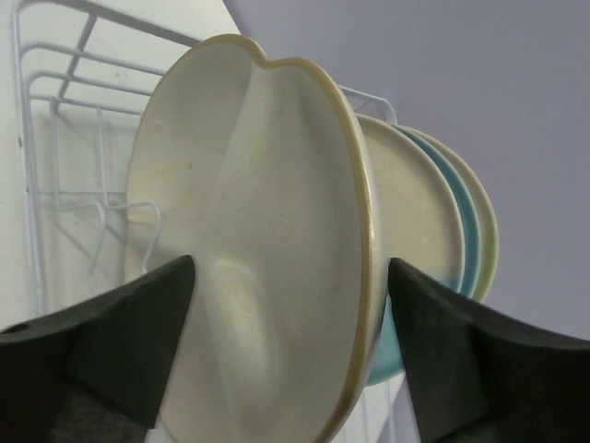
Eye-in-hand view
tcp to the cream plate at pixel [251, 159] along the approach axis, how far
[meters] Approx. 0.035 meters.
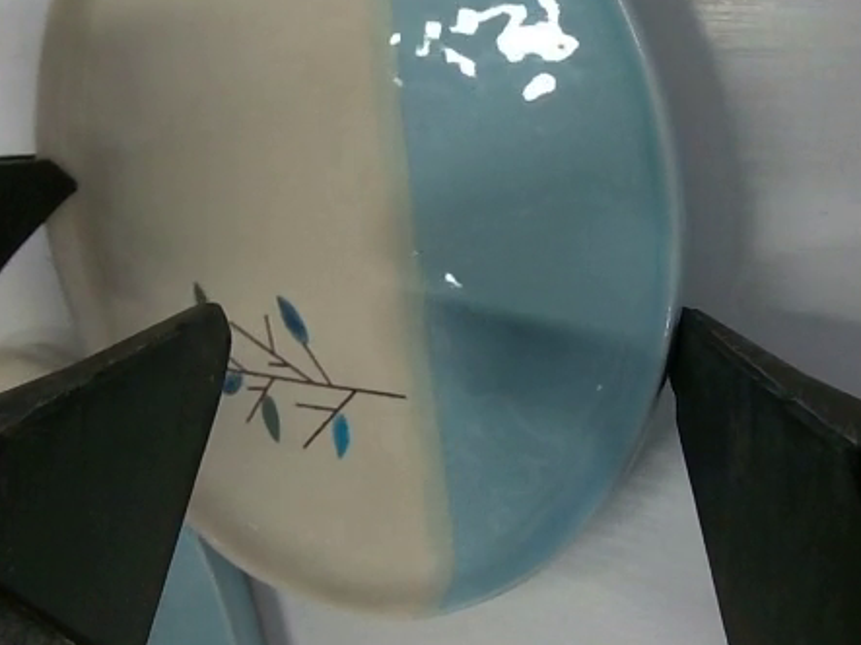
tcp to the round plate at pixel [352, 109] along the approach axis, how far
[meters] Approx. 0.056 meters.
